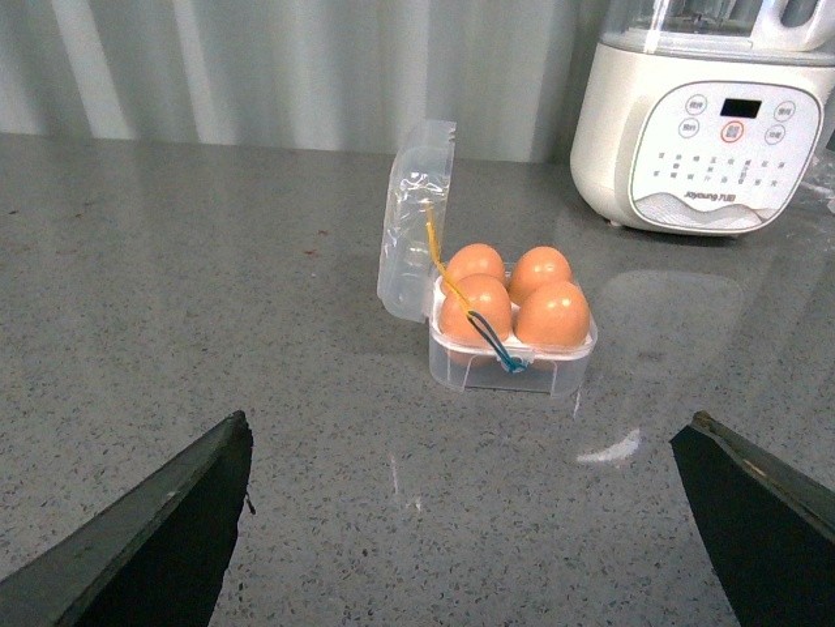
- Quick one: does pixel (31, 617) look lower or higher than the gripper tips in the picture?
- In the picture, pixel (31, 617) appears lower than the gripper tips.
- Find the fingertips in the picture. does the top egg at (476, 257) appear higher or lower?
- The top egg at (476, 257) is higher in the picture.
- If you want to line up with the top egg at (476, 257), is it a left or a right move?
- Right!
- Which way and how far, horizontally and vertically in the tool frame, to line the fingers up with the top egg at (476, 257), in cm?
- Move 3.0 cm right and 6.3 cm down.
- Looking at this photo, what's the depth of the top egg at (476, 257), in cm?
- Looks like 33.5 cm.
